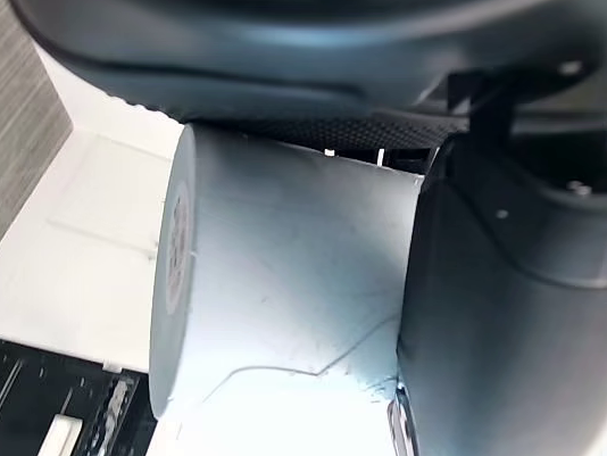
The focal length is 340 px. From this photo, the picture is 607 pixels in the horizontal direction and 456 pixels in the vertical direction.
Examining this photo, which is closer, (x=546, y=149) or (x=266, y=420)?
(x=546, y=149)

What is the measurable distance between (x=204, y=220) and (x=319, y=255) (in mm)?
25

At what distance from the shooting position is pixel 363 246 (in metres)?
0.08

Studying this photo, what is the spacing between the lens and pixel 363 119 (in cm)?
6.9

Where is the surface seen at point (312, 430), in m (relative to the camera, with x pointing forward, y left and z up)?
(0.073, -0.002, -0.045)

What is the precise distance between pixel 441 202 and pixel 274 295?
36 mm

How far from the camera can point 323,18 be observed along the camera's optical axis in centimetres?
4.3

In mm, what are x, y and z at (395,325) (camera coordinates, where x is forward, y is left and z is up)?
(73, -20, -22)

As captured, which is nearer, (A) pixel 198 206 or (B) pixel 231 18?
(B) pixel 231 18

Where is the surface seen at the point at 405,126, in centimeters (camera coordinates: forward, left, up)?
(7.0, -2.1, 2.1)

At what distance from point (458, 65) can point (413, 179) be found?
41mm

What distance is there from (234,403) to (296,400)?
13 mm

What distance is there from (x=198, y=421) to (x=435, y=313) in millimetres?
53

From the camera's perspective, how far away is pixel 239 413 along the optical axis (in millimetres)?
70

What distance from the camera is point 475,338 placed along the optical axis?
51 millimetres

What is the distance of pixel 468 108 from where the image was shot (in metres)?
0.05

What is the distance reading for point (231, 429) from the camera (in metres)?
0.07

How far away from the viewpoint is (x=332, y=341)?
70mm

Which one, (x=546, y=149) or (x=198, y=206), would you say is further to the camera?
(x=198, y=206)

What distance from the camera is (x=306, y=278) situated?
0.232ft

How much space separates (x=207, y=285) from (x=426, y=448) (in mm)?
53
